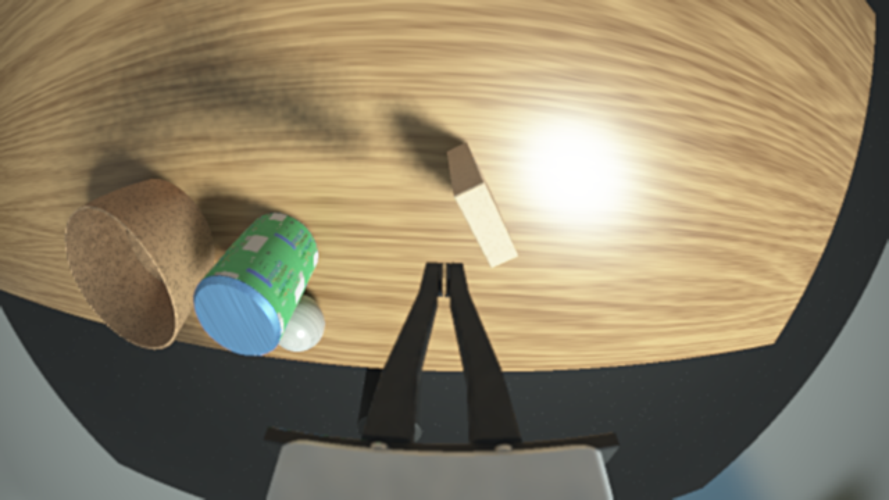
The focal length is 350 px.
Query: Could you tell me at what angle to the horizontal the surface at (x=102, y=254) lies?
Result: ~83°.
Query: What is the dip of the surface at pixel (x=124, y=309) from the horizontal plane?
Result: ~84°.
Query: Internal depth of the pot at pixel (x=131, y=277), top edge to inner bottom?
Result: ~8.7 cm.
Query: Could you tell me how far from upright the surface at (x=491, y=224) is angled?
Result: ~90°.
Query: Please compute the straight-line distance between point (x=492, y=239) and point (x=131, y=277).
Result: ~39.7 cm.
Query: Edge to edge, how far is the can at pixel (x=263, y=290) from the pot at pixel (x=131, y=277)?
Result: ~3.3 cm.
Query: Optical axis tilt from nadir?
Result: ~30°.
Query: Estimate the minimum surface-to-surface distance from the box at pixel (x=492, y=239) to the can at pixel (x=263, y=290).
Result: ~14.0 cm.
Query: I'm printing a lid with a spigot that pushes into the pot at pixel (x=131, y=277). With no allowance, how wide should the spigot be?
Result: ~15.1 cm.
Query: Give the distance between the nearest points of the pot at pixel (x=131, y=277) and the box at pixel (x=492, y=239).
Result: ~23.2 cm.
